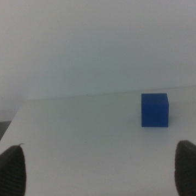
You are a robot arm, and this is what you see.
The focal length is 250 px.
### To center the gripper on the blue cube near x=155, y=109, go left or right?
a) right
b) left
a

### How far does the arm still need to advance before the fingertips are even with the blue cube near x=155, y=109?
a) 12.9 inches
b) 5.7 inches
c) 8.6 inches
a

